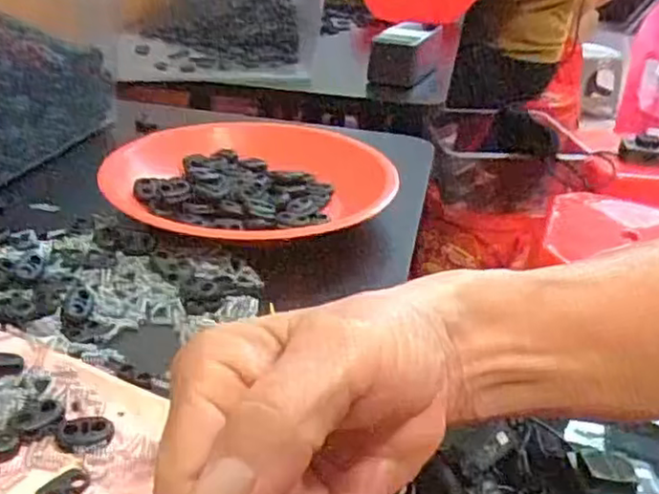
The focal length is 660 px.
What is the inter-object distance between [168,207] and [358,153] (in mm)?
158

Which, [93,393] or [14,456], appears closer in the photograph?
[14,456]

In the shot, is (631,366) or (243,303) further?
(243,303)

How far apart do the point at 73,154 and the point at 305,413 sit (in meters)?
0.426

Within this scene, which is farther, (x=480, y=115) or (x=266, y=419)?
(x=480, y=115)

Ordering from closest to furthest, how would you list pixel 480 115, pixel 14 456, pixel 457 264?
pixel 14 456 → pixel 457 264 → pixel 480 115

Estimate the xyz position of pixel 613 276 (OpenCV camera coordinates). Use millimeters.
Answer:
(113, 12, 269)

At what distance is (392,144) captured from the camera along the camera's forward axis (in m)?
0.598

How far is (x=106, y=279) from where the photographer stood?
1.158ft

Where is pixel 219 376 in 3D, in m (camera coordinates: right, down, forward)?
(-0.030, 0.036, 0.178)

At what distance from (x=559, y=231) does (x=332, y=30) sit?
1.619 feet

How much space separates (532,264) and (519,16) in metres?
0.652

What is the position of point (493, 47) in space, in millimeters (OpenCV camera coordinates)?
(410, -504, 1692)

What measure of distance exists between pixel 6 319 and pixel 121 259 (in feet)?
0.254

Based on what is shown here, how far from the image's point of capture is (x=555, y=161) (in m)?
1.356

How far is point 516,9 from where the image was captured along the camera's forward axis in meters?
1.652

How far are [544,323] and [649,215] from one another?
100.7 cm

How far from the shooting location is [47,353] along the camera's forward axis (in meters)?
0.290

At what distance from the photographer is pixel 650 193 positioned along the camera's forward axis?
1.361 meters

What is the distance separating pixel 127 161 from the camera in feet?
1.478

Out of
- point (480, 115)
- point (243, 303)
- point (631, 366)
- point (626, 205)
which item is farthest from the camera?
point (480, 115)

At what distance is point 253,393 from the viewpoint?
0.528ft

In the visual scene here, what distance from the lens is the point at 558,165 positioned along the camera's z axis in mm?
1358
